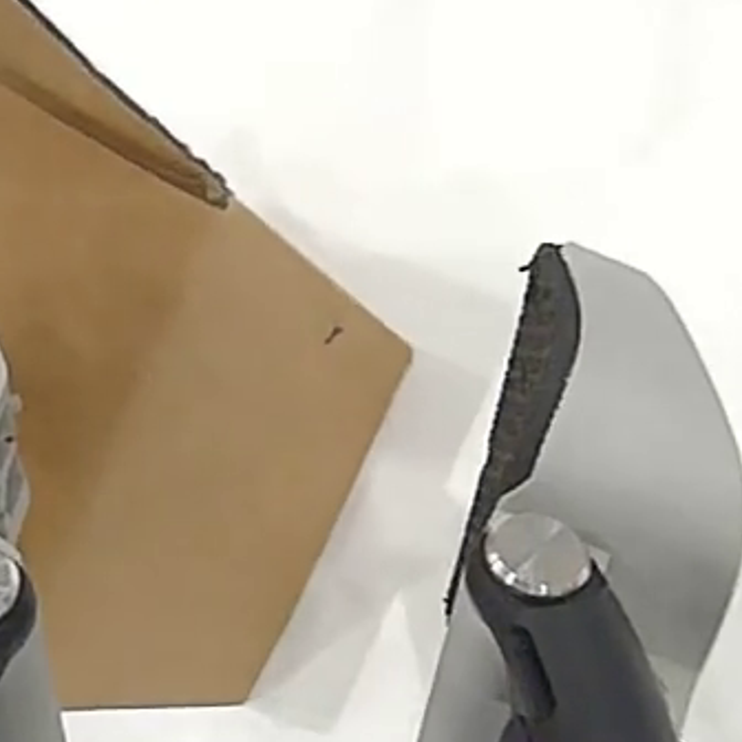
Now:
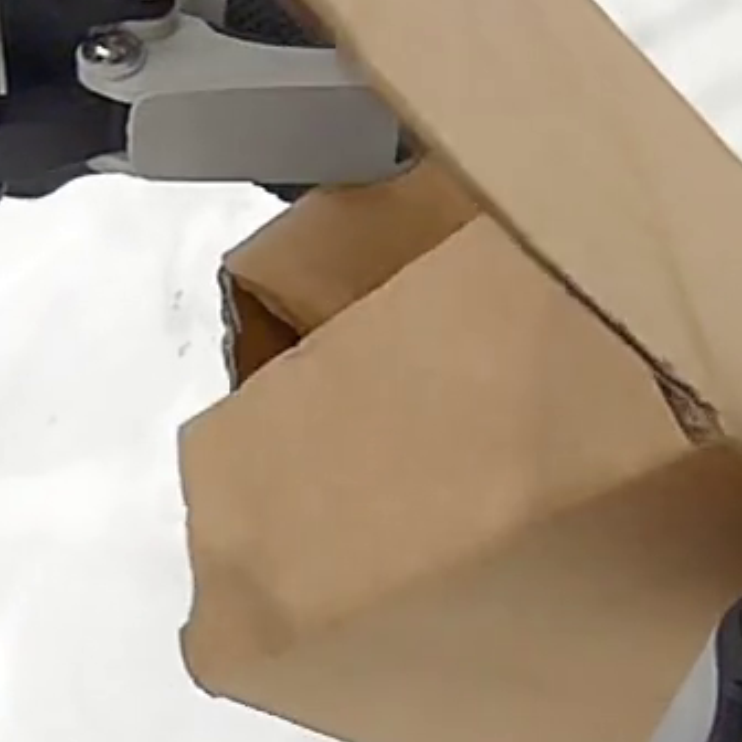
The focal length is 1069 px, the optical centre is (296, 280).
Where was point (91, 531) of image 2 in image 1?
out of view
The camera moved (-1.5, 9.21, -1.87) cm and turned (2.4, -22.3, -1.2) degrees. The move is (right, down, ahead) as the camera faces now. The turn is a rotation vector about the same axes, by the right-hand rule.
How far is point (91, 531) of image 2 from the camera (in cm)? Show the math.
Same point in image 1: out of view, so can't triangulate
Depth ≈ 35.6 cm
